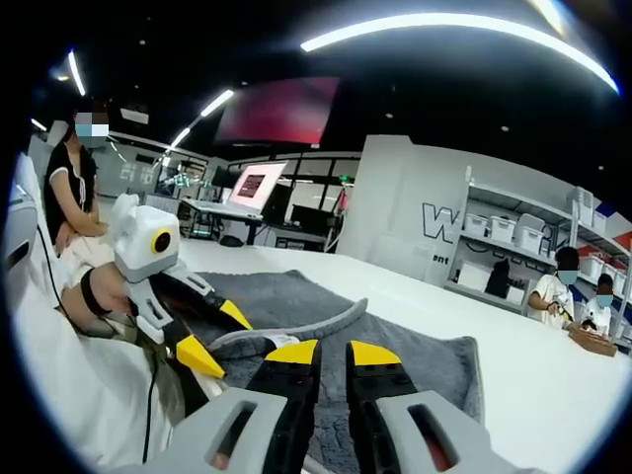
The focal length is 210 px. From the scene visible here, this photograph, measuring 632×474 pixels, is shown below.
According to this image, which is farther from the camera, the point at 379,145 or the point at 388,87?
the point at 379,145

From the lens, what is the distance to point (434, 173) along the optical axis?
2547mm

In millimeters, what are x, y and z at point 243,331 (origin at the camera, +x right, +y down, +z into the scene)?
(-82, 83, 184)

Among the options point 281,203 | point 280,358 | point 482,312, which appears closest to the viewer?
point 280,358

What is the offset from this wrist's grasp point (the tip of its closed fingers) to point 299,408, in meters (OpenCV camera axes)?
(-0.020, -0.005, -0.077)

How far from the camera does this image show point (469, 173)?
1.78 meters

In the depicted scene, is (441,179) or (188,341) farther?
(441,179)

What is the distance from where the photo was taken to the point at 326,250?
10.083 ft

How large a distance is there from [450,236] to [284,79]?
2.57 m

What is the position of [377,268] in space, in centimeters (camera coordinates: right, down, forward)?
(29.5, 11.8, 117.3)

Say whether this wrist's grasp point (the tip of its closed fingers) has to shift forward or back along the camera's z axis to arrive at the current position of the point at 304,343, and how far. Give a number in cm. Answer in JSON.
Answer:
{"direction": "back", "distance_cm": 3.0}

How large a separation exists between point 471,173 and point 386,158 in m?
1.29

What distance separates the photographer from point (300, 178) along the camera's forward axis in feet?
14.90

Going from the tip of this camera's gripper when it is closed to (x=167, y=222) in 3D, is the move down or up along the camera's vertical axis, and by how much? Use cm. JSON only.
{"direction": "up", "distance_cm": 8.0}

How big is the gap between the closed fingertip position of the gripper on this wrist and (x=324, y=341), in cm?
15.5

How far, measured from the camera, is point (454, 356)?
264 millimetres

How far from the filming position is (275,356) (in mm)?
81

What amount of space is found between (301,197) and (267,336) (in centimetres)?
446.2

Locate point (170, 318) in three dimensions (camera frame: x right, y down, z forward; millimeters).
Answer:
(-147, 67, 148)

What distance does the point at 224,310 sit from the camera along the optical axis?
200mm

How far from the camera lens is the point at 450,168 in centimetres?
241.6

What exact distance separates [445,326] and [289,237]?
7.590 feet

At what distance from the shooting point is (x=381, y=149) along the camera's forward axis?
9.473 feet

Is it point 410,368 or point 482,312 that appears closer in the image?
point 410,368

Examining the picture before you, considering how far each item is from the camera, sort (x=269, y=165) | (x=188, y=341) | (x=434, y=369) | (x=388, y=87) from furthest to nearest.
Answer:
1. (x=388, y=87)
2. (x=269, y=165)
3. (x=434, y=369)
4. (x=188, y=341)

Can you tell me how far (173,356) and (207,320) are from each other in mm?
75

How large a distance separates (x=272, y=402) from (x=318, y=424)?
0.385 ft
